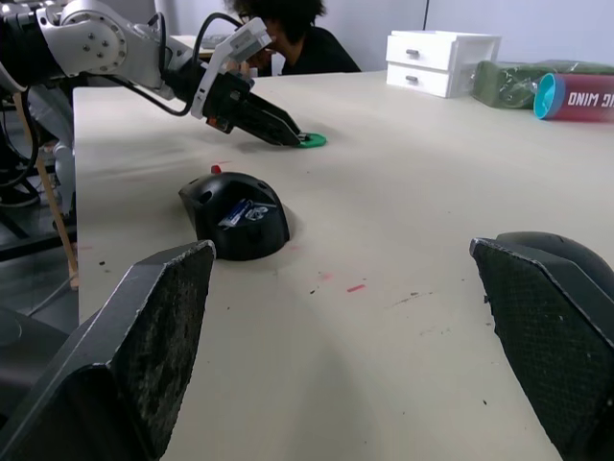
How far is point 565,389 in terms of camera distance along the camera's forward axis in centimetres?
6.6

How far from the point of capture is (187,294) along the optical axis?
0.082 m

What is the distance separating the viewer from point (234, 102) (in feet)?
1.295

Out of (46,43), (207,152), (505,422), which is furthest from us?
(207,152)

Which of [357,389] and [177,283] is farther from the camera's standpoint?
[357,389]

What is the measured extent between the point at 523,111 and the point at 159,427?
2.421 feet

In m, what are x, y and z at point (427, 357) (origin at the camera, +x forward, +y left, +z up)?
(0.176, -0.057, -0.063)

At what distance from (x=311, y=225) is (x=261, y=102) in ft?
0.622

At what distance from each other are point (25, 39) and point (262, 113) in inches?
8.46

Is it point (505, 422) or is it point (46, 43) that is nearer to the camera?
point (505, 422)

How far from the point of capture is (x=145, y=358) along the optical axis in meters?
0.062

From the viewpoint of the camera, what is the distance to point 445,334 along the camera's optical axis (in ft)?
0.624

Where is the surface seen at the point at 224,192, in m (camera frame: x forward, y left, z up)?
(0.257, 0.056, 0.022)

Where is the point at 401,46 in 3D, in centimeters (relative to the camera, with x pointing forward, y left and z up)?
(76.7, -19.3, 36.3)

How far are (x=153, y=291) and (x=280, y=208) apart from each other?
19.3cm

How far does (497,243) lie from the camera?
0.094m

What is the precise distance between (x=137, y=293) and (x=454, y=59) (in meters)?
0.761

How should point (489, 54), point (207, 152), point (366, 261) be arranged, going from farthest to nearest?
1. point (489, 54)
2. point (207, 152)
3. point (366, 261)

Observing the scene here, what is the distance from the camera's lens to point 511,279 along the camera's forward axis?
0.084 m

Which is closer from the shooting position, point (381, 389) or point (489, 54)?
point (381, 389)

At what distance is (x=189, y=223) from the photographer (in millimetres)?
287

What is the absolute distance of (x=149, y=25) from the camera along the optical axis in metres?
0.376

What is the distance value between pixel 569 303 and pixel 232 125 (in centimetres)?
39.0
